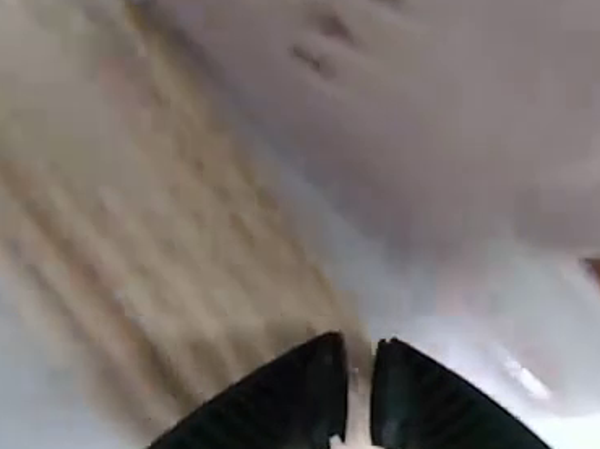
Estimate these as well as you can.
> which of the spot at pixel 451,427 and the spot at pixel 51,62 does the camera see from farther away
the spot at pixel 51,62
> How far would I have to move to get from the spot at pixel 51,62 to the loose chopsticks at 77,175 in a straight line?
~2.0 centimeters
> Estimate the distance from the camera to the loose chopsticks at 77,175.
~13.3 centimeters
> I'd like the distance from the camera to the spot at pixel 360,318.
~13.8 centimeters
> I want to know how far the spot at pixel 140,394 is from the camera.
~13.2 centimeters
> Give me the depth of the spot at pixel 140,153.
~13.4 centimeters
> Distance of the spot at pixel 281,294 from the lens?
~13.6 centimeters
